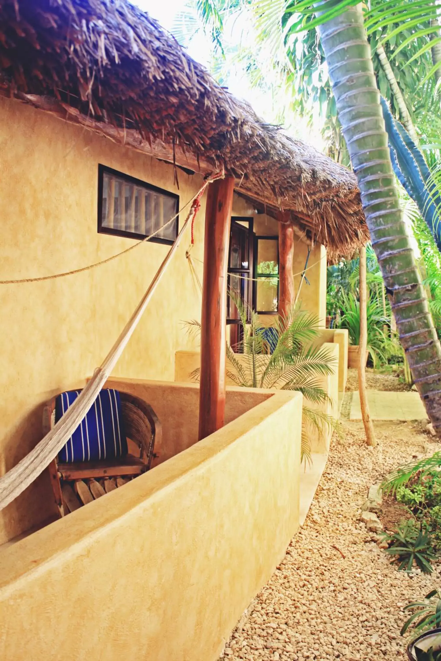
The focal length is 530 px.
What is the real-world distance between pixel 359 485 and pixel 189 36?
41.3 ft

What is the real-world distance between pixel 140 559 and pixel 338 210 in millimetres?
3945

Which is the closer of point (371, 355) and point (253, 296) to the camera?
point (253, 296)

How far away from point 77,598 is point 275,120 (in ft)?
28.6

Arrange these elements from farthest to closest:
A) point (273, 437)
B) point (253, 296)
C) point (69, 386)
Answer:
point (253, 296), point (69, 386), point (273, 437)

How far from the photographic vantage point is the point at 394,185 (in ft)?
4.94

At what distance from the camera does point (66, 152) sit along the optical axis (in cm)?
303

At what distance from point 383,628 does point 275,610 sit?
46 cm

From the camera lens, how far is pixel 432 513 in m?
3.27

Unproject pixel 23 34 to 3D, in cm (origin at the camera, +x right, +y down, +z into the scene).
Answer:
(-62, -94, 169)

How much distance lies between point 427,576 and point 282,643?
990 millimetres

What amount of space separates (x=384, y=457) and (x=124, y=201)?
3.10 m

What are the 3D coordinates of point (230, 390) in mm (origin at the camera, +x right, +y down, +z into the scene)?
(64, 369, 3262)

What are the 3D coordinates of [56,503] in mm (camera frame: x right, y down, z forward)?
(-789, 834, 2574)

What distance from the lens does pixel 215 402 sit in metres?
2.94

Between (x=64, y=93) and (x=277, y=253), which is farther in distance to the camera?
(x=277, y=253)

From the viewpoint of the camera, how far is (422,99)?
6336mm

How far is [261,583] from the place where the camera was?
2.48 m

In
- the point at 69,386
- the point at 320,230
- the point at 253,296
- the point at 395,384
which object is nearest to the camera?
the point at 69,386

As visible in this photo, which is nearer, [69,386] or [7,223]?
[7,223]

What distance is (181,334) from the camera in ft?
15.4

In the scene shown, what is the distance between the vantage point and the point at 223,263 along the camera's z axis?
3.08 meters

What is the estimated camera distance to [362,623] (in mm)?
2285
